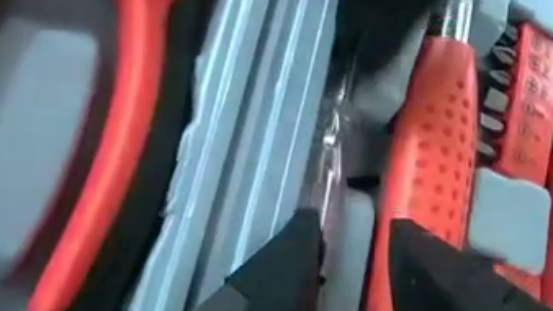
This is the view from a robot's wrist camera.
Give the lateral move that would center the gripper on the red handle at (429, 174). 1.9 cm to the right.
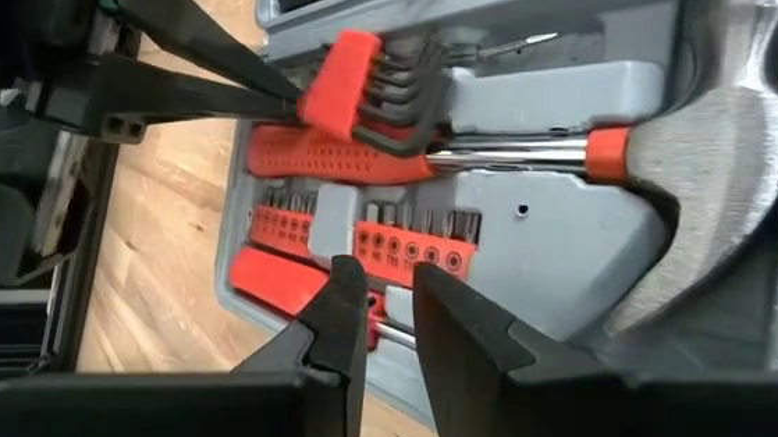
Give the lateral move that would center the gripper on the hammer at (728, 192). 5.7 cm to the right.
